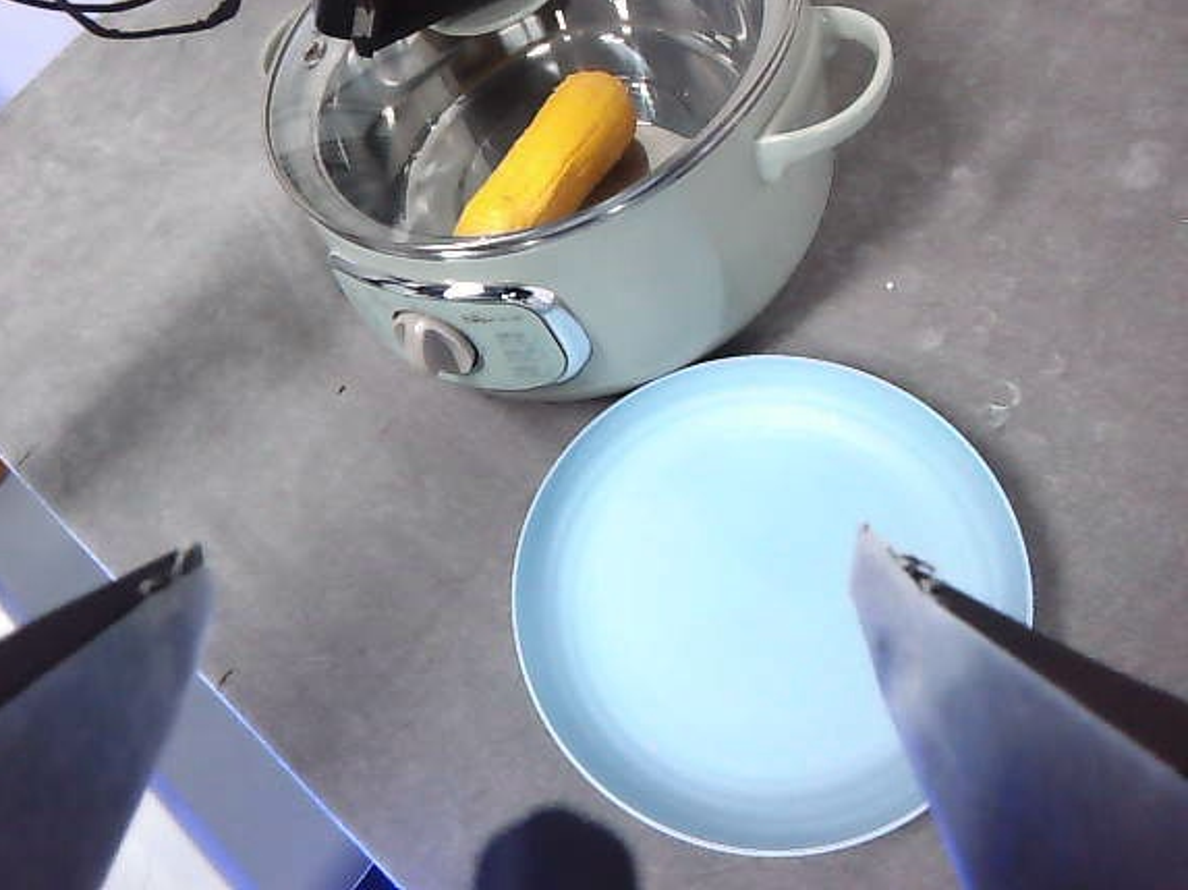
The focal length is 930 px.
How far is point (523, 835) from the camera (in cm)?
37.2
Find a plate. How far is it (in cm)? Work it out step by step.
Location: (774, 600)
Endpoints: (636, 816), (885, 380)
Size in pixels = √((885 - 636)² + (816 - 380)²) = 502 px
True size ≈ 20.0 cm
Distance from the camera = focal length × true size / size in pixels = 930 × 20.0 / 502 = 37.1 cm
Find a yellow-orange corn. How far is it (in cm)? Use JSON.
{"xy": [550, 154], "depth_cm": 43.3}
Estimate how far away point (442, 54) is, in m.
0.495
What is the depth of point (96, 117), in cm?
72.5
